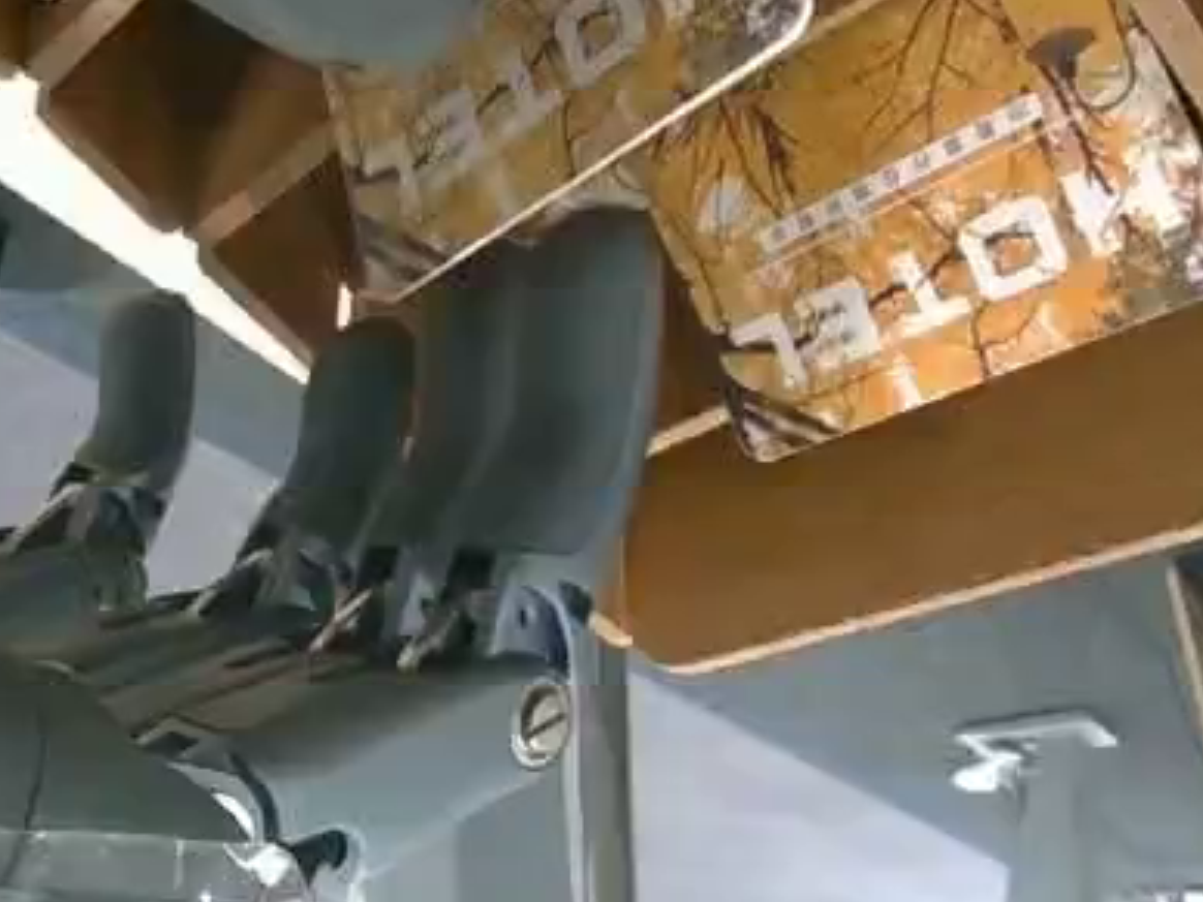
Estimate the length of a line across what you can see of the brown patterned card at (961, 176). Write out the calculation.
Physical span ≈ 5.1 cm
Edges: (694, 288), (1174, 88)
Apparent span = sqrt((1174 - 694)^2 + (288 - 88)^2) = 520 px
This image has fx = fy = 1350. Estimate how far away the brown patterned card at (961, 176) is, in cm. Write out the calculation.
Distance from the camera = focal length * physical span / apparent span = 1350 * 5.1 / 520 = 13.2 cm
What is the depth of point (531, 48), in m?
0.122
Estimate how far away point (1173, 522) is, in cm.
13.7
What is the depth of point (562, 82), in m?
0.119
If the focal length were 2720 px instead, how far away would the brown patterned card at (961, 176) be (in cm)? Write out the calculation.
Distance from the camera = focal length * physical span / apparent span = 2720 * 5.1 / 520 = 26.7 cm
